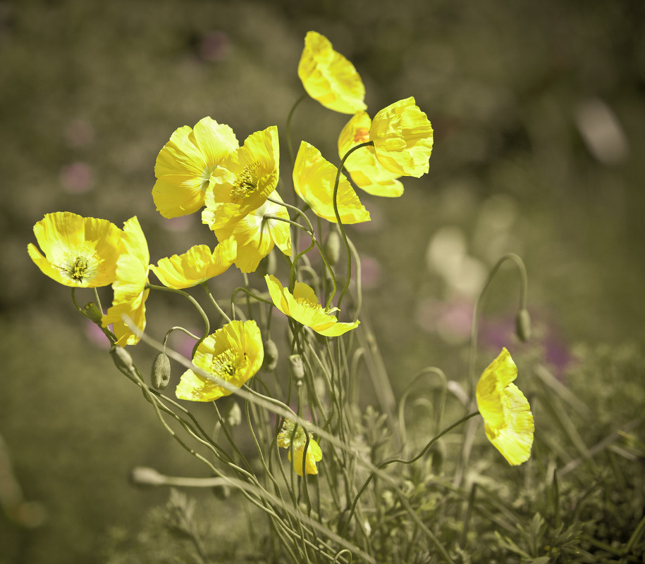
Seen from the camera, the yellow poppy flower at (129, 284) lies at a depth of three hundred sixty-seven millimetres.
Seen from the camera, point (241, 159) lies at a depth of three hundred ninety-six millimetres.
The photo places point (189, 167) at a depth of four hundred fifteen millimetres.
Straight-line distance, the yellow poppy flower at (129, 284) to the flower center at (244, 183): eighty-three millimetres.
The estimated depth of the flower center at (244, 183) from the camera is three hundred ninety-two millimetres.
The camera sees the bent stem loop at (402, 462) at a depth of three hundred ninety-eight millimetres.
